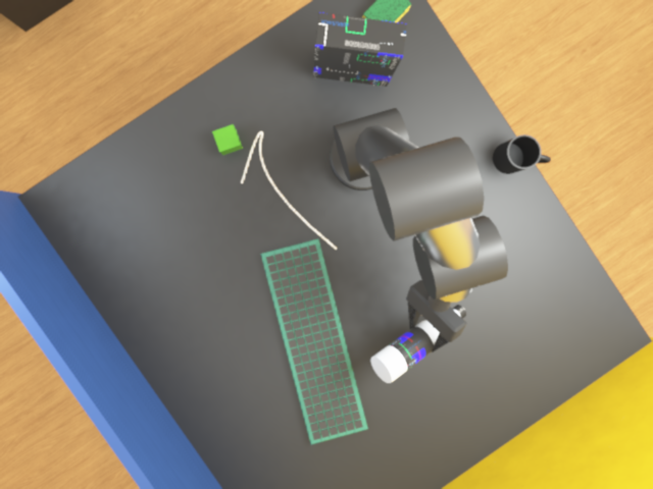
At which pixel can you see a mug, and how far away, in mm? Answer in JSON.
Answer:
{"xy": [519, 154], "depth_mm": 1196}

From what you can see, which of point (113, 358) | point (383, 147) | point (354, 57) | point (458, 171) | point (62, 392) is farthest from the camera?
point (62, 392)

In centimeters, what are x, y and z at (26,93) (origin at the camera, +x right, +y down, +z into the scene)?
(-114.9, -57.9, 205.3)

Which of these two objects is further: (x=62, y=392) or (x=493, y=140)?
(x=62, y=392)

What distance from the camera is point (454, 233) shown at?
74.7cm

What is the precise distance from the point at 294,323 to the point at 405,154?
584mm

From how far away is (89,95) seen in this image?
2063mm

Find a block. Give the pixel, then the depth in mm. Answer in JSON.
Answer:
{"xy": [228, 140], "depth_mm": 1129}

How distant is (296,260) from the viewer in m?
1.167

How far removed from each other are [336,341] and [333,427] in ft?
0.619

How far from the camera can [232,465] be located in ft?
3.887

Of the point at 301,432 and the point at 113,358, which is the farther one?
the point at 301,432

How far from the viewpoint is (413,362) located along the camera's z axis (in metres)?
1.051

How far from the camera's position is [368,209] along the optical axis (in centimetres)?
118.9

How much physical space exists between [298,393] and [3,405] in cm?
150.9

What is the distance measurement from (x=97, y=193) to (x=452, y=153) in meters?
0.819

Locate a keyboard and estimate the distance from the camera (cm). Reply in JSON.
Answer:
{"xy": [314, 341], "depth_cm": 117.4}

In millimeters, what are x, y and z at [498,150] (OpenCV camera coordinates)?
(374, -205, 1167)

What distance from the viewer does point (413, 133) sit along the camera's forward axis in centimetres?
119.0

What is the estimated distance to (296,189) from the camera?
3.877 feet
